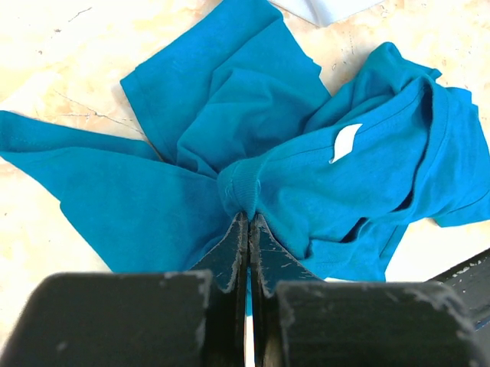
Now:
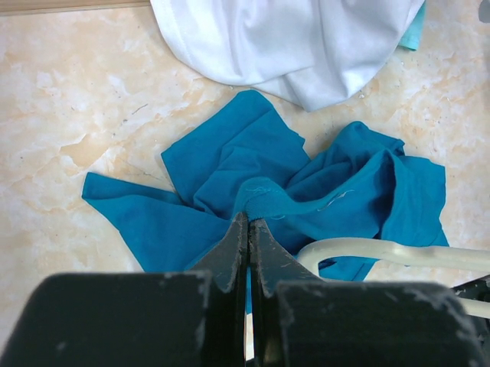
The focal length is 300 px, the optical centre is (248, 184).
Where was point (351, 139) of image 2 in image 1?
[390, 63]
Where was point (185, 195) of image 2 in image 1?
[162, 145]
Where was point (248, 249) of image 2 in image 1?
on the gripper
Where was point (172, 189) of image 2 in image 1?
[142, 137]
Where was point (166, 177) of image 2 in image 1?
[131, 119]
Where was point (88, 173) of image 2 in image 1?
[2, 114]
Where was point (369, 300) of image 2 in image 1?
on the gripper
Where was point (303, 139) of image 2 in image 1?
[319, 67]
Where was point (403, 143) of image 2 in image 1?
[439, 73]
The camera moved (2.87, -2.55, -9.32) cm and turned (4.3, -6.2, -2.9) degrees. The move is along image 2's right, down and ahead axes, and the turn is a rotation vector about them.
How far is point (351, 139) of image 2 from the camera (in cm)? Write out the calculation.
Same point in image 1: (390, 63)
Lens distortion: small
With the camera's turn undone = (390, 63) rotated by (-4.3, 6.2, 2.9) degrees = (433, 90)
Shift in x = 433 - 351 = 82 px
Pixels from centre = 433 - 248 = 185 px
Depth = (focal length * move right - pixels from centre * move ahead) / shift = (300 * 2.87 - 185 * (-9.32)) / 82 = (861 - (-1724.2)) / 82 = 2585.2 / 82 = 31.5 cm
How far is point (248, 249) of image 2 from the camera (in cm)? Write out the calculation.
Same point in image 1: it moves with the camera, so can't triangulate
Estimated depth: about 10.1 cm
